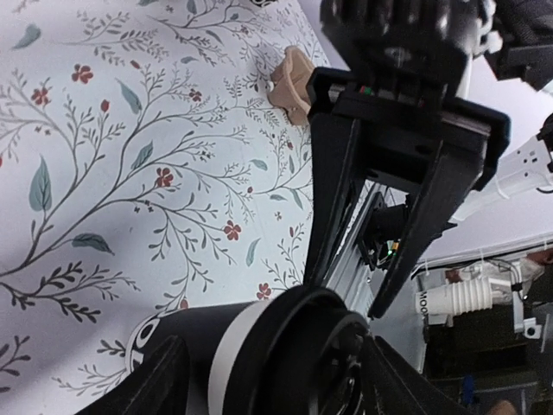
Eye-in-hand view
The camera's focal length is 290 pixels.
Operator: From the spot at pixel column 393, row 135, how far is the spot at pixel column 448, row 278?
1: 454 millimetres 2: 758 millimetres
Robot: 2
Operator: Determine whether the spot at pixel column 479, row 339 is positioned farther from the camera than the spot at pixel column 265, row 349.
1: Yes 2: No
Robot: 1
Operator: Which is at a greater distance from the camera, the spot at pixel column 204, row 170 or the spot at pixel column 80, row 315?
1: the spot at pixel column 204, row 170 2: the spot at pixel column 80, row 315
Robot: 1
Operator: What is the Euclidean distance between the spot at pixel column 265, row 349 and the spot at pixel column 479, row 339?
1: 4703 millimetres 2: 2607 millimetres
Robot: 1
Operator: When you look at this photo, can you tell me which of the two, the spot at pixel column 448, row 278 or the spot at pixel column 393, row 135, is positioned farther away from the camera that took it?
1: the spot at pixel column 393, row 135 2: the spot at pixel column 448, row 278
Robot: 2
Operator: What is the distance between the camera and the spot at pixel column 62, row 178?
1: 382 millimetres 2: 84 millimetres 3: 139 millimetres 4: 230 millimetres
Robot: 3
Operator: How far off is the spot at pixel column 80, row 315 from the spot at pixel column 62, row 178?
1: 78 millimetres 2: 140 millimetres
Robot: 1
